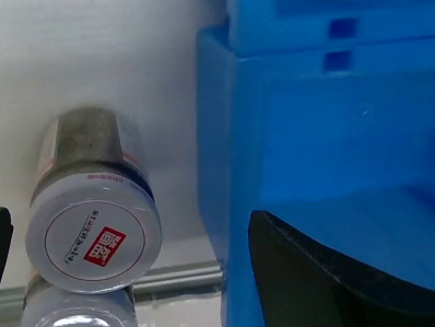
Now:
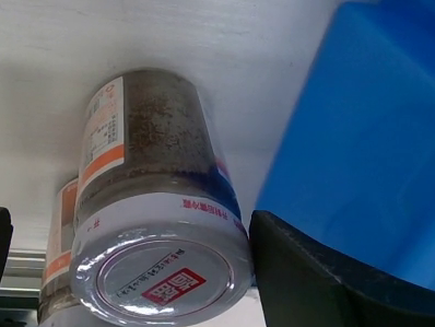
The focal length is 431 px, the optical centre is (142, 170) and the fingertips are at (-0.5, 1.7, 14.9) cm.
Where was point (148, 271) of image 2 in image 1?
[80, 235]
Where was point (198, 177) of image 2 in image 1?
[106, 164]
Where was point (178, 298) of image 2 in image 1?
[112, 256]
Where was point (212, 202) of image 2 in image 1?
[112, 174]
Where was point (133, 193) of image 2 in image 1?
[56, 179]
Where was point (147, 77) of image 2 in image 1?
[75, 114]
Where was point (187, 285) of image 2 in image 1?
[114, 243]
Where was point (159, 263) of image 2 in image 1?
[84, 225]
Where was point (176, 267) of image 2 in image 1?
[99, 227]
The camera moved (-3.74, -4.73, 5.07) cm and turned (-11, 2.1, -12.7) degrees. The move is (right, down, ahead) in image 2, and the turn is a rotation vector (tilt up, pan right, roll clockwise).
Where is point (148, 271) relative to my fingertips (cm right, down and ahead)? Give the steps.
In image 1: (80, 235)
Lens distortion: small
Without the rotation = (80, 235) rotated by (11, -2.1, 12.7) degrees = (61, 136)
Parallax in y = 136 - 271 = -135 px
Pixels from centre = 136 - 170 = -34 px
Depth = (focal length * move down - pixels from centre * move ahead) / parallax = (431 * (-4.73) - (-34) * 5.07) / (-135) = (-2038.63 - (-172.38)) / (-135) = -1866.25 / (-135) = 13.8 cm
Right of the camera = (x - centre x) * depth / focal length = (148 - 142) * 13.8 / 431 = 0.2 cm
Down from the camera = (y - centre y) * depth / focal length = (271 - 170) * 13.8 / 431 = 3.2 cm
Offset = (right, down, depth) - fingertips = (0.2, 3.2, 13.8) - (-0.5, 1.7, 14.9) = (0.7, 1.5, -1.1) cm
Between the fingers? yes
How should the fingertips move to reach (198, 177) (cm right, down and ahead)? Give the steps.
In image 1: (106, 164)
Lens distortion: small
Without the rotation = (106, 164) rotated by (11, -2.1, 12.7) degrees = (101, 71)
Parallax in y = 71 - 177 = -106 px
Pixels from centre = 71 - 170 = -99 px
Depth = (focal length * move down - pixels from centre * move ahead) / parallax = (431 * (-4.73) - (-99) * 5.07) / (-106) = (-2038.63 - (-501.93)) / (-106) = -1536.7 / (-106) = 14.5 cm
Right of the camera = (x - centre x) * depth / focal length = (198 - 142) * 14.5 / 431 = 1.9 cm
Down from the camera = (y - centre y) * depth / focal length = (177 - 170) * 14.5 / 431 = 0.2 cm
Offset = (right, down, depth) - fingertips = (1.9, 0.2, 14.5) - (-0.5, 1.7, 14.9) = (2.4, -1.5, -0.4) cm
Between the fingers? maybe
